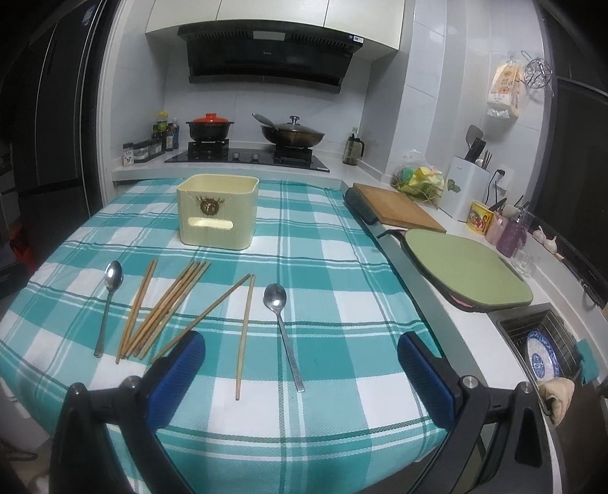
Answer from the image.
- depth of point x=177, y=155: 95.6 cm
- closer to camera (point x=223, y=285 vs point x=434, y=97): point x=223, y=285
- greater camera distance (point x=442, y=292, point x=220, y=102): point x=220, y=102
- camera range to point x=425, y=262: 39.7 cm
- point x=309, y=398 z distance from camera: 23.9 cm
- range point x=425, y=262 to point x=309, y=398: 31.8 cm
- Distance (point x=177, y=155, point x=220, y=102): 46.6 cm
